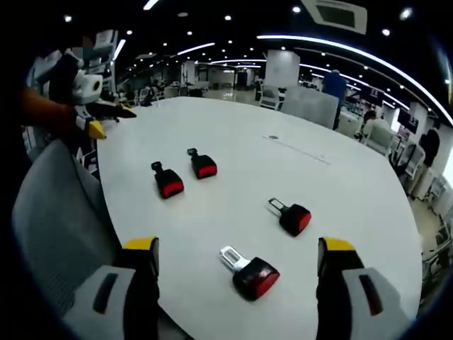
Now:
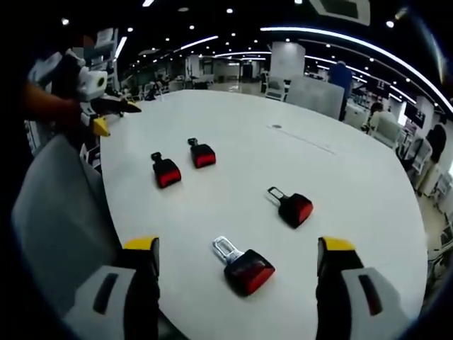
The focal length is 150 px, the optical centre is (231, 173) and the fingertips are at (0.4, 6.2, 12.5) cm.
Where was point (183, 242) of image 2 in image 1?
[190, 252]
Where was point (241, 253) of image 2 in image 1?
[248, 261]
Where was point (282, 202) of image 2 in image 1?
[282, 212]
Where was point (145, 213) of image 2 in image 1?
[149, 223]
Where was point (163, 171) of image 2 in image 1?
[165, 181]
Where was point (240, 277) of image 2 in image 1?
[249, 283]
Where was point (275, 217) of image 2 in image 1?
[276, 227]
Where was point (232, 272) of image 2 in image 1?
[241, 279]
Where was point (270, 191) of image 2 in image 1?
[270, 202]
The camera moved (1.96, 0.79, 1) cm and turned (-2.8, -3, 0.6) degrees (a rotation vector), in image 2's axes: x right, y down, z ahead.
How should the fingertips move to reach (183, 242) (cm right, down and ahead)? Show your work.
In image 1: (190, 252)
Lens distortion: noticeable, but triangulation still works here
Corrected for the turn = (190, 252) rotated by (2.8, 3, -0.6) degrees = (200, 242)
Disparity in x = 200 − 183 = 17 px
Pixels from centre = 200 − 231 = -31 px
Depth = (focal length × move right − pixels from centre × move ahead) / disparity = (150 × 1.96 − (-31) × 1) / 17 = (294 − (-31)) / 17 = 325 / 17 = 19.1 cm
Right of the camera ≈ -6.9 cm
Down from the camera ≈ 10.0 cm
Offset = (right, down, depth) − fingertips = (-6.9, 10.0, 19.1) − (0.4, 6.2, 12.5) = (-7.3, 3.8, 6.6) cm
Between the fingers? no
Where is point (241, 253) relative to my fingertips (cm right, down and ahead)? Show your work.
In image 1: (248, 261)
Lens distortion: too large to triangulate
Estimated depth ≈ 18.5 cm
Right of the camera ≈ 1.4 cm
Down from the camera ≈ 11.0 cm
Offset = (right, down, depth) − fingertips = (1.4, 11.0, 18.5) − (0.4, 6.2, 12.5) = (1.0, 4.8, 6.0) cm
Between the fingers? no
